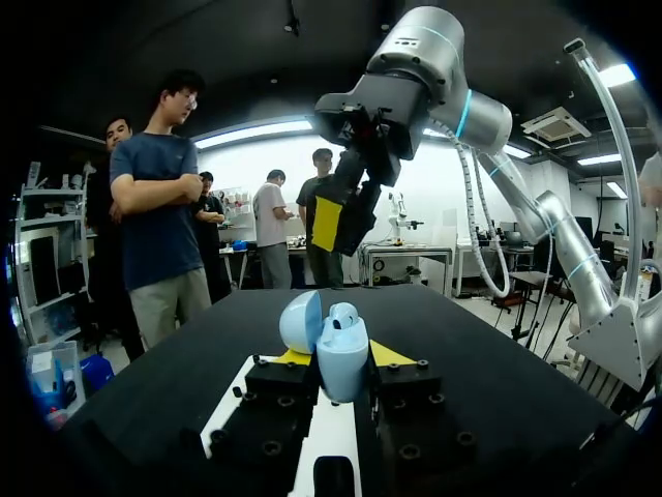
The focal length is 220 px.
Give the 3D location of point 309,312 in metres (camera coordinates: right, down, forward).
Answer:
(-0.017, 0.024, 0.100)

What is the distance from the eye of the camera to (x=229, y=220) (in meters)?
2.993

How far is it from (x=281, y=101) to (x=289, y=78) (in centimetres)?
39.8

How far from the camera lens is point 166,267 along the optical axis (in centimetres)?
57.8

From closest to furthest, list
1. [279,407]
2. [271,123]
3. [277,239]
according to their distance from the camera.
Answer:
[279,407], [277,239], [271,123]

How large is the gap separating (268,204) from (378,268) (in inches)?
63.25

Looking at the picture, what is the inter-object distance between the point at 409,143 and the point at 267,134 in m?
3.542

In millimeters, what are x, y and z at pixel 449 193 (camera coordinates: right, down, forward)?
(1633, -1065, 3062)

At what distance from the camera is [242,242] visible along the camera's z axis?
2.631 m

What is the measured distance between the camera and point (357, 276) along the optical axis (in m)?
3.223

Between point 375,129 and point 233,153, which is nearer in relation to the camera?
point 375,129

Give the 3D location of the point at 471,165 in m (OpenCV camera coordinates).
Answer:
(2.120, -1.617, 3.007)

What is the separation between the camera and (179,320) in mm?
693

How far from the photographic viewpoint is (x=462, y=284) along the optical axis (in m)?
3.246

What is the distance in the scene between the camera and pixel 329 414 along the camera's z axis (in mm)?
192

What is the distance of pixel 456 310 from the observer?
0.495 metres

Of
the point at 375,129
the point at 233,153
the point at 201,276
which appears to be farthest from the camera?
the point at 233,153

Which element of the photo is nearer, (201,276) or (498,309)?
(201,276)

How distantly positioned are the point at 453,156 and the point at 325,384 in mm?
3859

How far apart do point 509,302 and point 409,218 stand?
1897 mm

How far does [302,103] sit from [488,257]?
12.486 ft

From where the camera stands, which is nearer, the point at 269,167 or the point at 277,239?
the point at 277,239

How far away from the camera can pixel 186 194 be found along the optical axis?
0.586 meters
